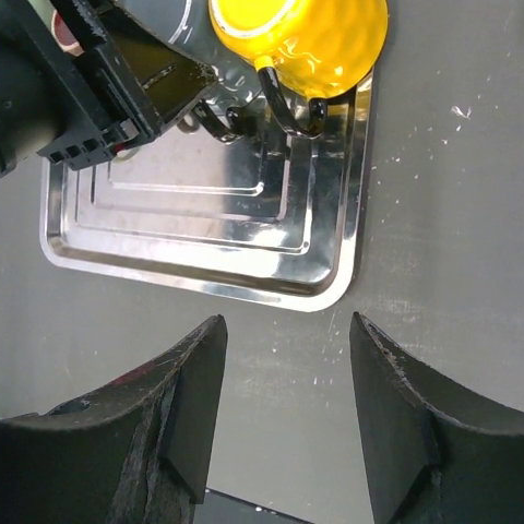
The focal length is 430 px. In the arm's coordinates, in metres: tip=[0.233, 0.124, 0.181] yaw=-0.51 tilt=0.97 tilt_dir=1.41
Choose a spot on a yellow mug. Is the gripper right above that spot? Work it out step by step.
Yellow mug: pixel (314, 46)
Going straight down, the gripper lands at: (397, 299)
Error right in the image ~ -0.030 m
Error up in the image ~ 0.150 m
Image right, in the arm's axes = (cos(yaw), sin(yaw)) = (cos(-0.51), sin(-0.51)) = (0.873, -0.488)
Image up, in the arm's axes = (-sin(yaw), cos(yaw)) = (0.488, 0.873)
Move = error right * image right + error up * image up = -0.030 * (0.873, -0.488) + 0.150 * (0.488, 0.873) = (0.047, 0.146) m
Goal = tip + move = (0.233, 0.124) + (0.047, 0.146) = (0.280, 0.270) m
Length of the move = sqrt(0.047**2 + 0.146**2) = 0.153 m
Lined up (within 0.02 m)? 0.153 >= 0.02, so no
